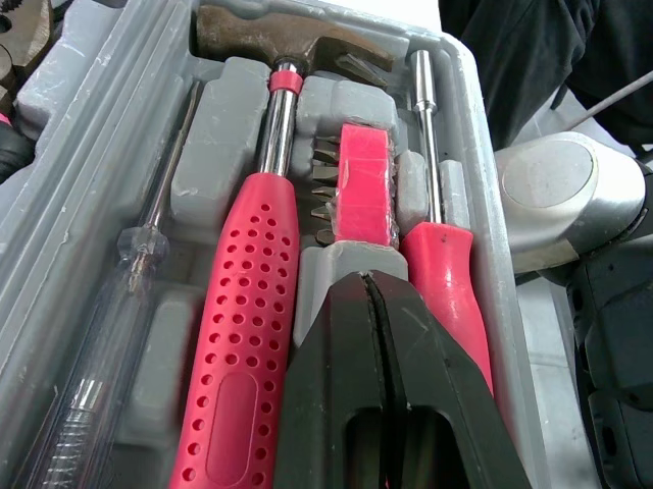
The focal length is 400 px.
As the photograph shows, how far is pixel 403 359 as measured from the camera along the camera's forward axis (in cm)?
6.3

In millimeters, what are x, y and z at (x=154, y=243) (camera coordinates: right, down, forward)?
(-44, -1, 101)

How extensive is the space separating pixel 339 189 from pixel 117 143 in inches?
2.46

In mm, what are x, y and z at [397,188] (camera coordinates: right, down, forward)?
(21, -18, 127)

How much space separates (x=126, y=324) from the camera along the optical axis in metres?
0.09

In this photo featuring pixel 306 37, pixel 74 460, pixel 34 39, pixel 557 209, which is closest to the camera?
pixel 74 460

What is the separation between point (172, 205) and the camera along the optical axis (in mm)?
105

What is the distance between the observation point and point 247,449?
0.260 feet

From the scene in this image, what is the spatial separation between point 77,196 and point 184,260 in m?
0.03

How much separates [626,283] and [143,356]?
0.23 meters

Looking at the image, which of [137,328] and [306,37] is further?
[306,37]

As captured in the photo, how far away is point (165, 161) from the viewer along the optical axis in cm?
11.3

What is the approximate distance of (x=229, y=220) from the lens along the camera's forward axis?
102 millimetres

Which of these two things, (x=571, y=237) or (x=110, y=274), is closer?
(x=110, y=274)

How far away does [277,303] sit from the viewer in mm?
96

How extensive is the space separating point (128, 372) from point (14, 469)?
0.078 feet

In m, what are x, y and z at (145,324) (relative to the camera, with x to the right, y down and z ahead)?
(-0.043, 0.018, 0.092)

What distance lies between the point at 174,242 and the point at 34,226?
31 mm

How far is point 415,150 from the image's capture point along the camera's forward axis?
0.471 ft

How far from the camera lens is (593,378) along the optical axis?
0.719ft

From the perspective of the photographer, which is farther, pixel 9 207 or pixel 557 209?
pixel 557 209

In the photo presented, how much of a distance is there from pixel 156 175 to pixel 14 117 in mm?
40

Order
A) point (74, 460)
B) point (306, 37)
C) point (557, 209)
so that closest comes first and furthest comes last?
point (74, 460) → point (306, 37) → point (557, 209)
